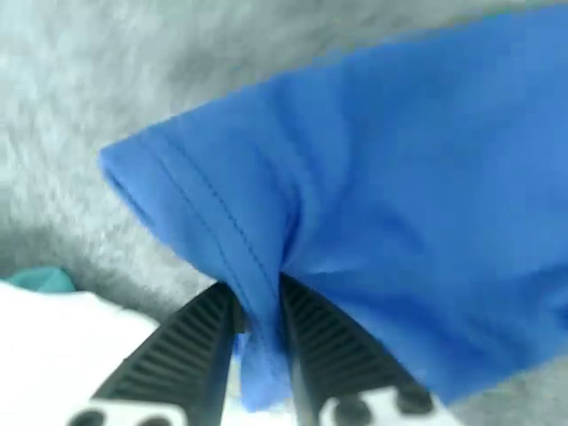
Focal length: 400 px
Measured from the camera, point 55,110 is 16.3 centimetres away.
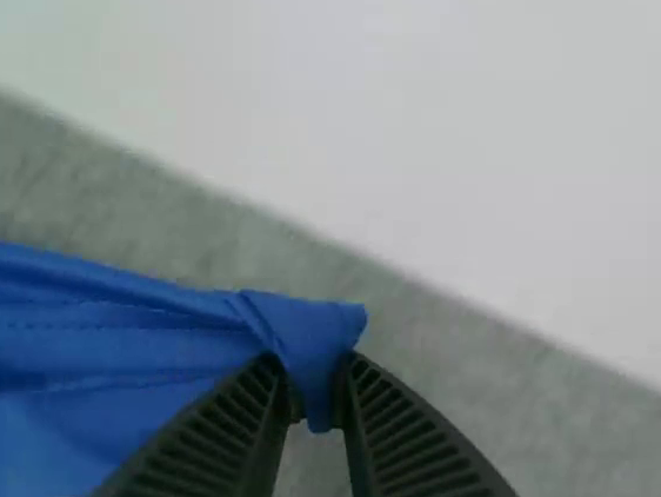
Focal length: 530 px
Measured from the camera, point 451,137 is 26.8 centimetres away.
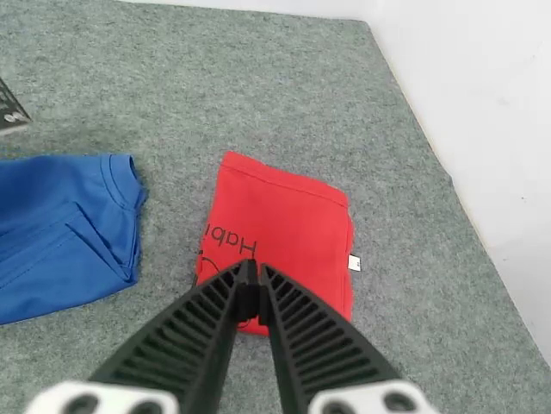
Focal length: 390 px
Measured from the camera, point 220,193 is 37.3 centimetres away.
